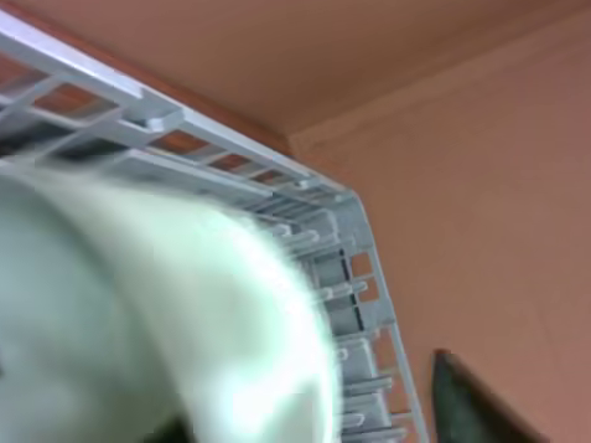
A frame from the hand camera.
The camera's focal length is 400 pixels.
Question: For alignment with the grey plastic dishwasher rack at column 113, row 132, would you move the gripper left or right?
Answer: left

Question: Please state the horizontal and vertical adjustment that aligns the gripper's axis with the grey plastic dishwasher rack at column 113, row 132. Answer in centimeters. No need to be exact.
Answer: left: 12 / up: 3

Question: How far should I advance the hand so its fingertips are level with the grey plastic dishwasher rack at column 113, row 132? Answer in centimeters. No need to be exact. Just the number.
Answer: 13

